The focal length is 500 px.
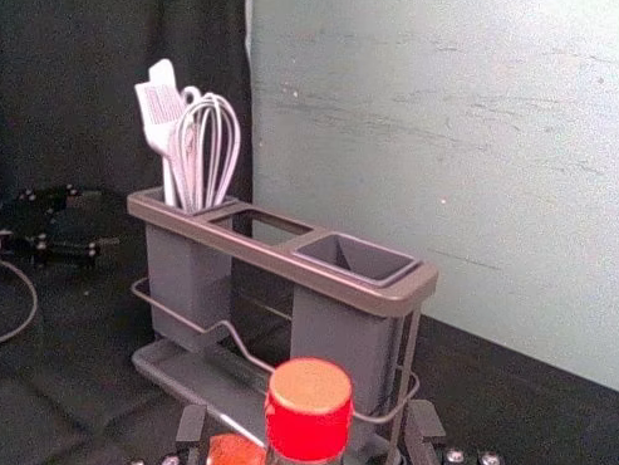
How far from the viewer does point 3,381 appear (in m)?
0.396

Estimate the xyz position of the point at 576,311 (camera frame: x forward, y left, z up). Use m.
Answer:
(0.756, -0.394, -0.116)

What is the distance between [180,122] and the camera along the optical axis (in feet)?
1.135

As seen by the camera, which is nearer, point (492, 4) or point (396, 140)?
point (492, 4)

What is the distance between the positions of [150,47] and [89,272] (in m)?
0.472

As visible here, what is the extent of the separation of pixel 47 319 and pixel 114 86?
1.630 feet

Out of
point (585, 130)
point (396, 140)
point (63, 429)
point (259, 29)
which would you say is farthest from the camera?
point (259, 29)

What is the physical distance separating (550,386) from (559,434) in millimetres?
52

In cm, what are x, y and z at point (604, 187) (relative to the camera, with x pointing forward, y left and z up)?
(69.0, -39.5, 6.0)

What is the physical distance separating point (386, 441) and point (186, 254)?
187 millimetres

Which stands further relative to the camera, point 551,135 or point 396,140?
point 396,140

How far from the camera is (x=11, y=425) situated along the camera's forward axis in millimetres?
361

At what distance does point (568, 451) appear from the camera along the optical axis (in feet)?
1.255

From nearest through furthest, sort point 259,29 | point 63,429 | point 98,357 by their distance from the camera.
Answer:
point 63,429 → point 98,357 → point 259,29

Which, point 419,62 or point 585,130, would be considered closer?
point 585,130

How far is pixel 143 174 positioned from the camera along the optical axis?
916mm

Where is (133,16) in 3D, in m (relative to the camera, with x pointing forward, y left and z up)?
(0.802, 0.292, 0.359)

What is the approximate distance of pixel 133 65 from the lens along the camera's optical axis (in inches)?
32.64

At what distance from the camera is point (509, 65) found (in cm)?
71.8

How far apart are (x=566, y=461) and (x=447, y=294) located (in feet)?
1.678

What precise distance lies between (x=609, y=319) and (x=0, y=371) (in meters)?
0.767

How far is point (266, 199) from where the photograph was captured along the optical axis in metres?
1.089

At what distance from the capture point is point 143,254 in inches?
23.04
